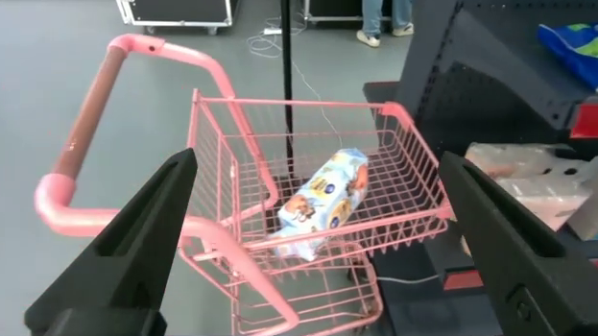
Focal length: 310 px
- depth reading for the point at (340,22): 255 centimeters
- the point at (335,123) depth (from camera): 176 centimeters
- camera depth of the point at (130,140): 162 centimeters
- distance between the point at (340,22) and the point at (16,43): 228 centimeters
